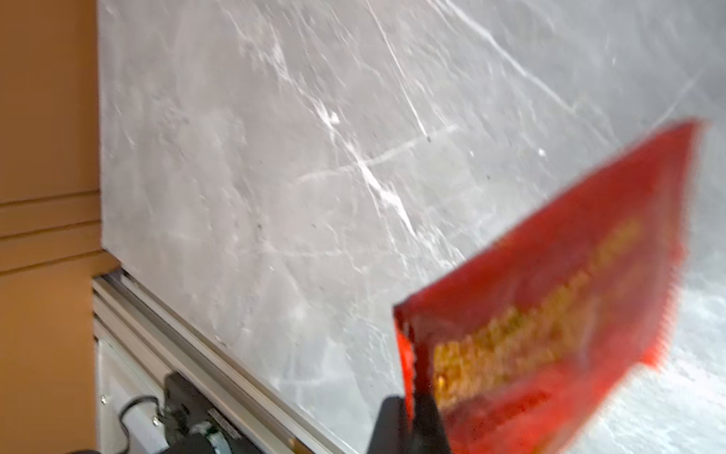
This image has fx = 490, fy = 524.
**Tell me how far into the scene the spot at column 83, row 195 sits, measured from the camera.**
The spot at column 83, row 195 sits about 62.5cm away.

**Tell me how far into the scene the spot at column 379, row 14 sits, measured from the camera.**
The spot at column 379, row 14 sits about 26.0cm away.

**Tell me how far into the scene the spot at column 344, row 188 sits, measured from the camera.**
The spot at column 344, row 188 sits about 30.6cm away.

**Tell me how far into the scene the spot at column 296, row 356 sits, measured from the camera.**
The spot at column 296, row 356 sits about 37.1cm away.

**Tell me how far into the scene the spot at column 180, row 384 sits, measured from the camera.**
The spot at column 180, row 384 sits about 50.4cm away.

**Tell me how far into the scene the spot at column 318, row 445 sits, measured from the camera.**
The spot at column 318, row 445 sits about 39.4cm away.

